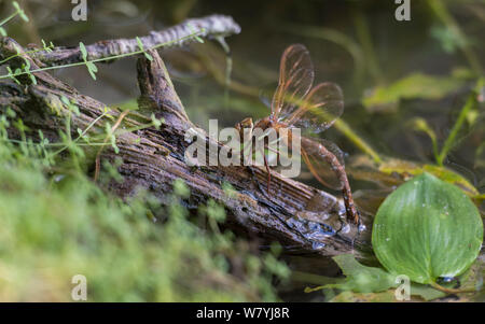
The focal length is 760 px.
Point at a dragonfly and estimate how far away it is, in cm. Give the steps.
Pixel: (309, 120)
Edges: (283, 53), (355, 223)
Size in pixels = sqrt((355 - 283)^2 + (223 - 53)^2) = 185 px
Physical size ≈ 7.8 cm
Distance = focal length * physical size / size in pixels = 760 * 7.8 / 185 = 32.0 cm
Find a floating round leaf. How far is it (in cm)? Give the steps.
Pixel: (427, 230)
Edges: (372, 237), (482, 224)
Size in pixels = sqrt((482 - 372)^2 + (237 - 224)^2) = 111 px
Physical size ≈ 4.2 cm
Distance = focal length * physical size / size in pixels = 760 * 4.2 / 111 = 28.8 cm
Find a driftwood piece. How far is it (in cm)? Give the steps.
Pixel: (148, 41)
Edges: (31, 56), (236, 24)
Size in pixels = sqrt((236 - 31)^2 + (56 - 24)^2) = 207 px
Physical size ≈ 9.0 cm
Distance = focal length * physical size / size in pixels = 760 * 9.0 / 207 = 33.0 cm
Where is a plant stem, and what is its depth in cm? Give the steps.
Pixel: (456, 128)
Edges: (438, 164), (474, 92)
Size in pixels = sqrt((474 - 438)^2 + (164 - 92)^2) = 80 px
Physical size ≈ 4.4 cm
Distance = focal length * physical size / size in pixels = 760 * 4.4 / 80 = 41.8 cm
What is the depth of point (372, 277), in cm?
28.6
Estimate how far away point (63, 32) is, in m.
0.439
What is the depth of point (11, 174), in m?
0.246
